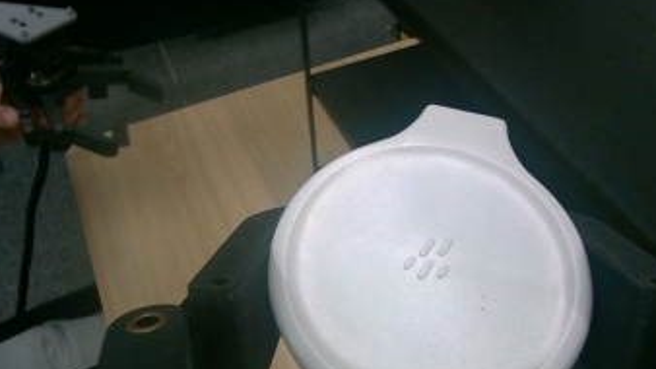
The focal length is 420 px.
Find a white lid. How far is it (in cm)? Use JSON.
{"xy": [429, 282], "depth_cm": 7.9}
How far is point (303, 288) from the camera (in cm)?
7.7
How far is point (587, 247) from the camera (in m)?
0.083
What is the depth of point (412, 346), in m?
0.072
